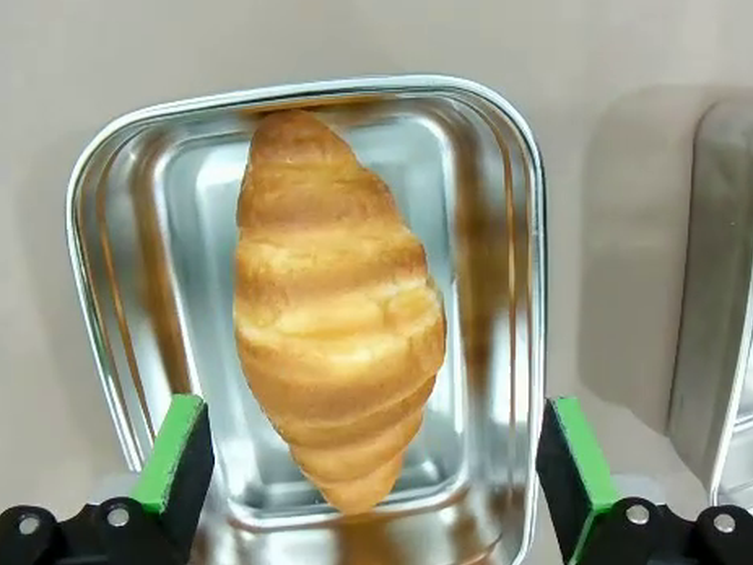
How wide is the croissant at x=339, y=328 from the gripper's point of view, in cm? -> 6.4 centimeters
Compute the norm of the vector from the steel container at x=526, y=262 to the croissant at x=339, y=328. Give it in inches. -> 2.2 inches
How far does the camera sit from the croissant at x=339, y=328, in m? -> 0.166 meters
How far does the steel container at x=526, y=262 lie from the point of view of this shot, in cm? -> 16.7 centimeters
